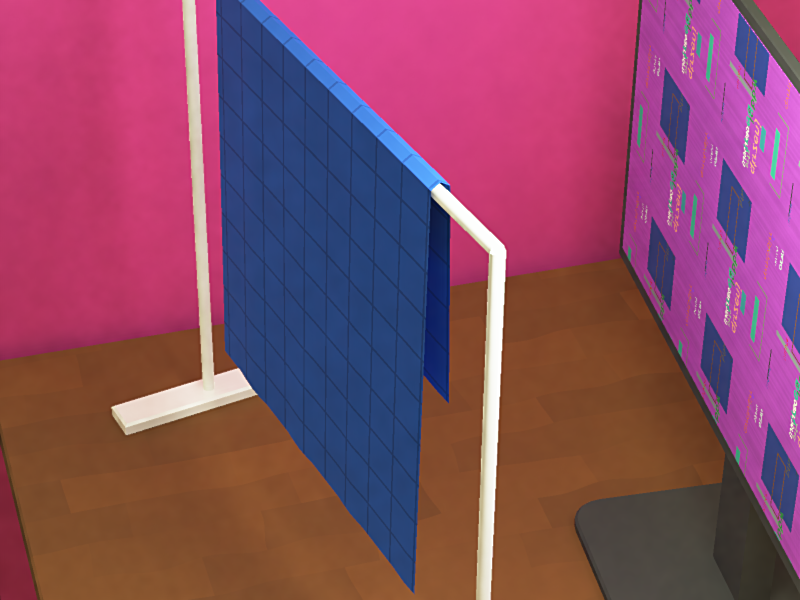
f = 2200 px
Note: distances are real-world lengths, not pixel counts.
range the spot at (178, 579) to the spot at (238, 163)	32 cm
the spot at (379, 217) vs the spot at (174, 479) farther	the spot at (174, 479)
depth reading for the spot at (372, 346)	145 cm
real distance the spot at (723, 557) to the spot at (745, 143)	34 cm
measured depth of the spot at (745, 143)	145 cm
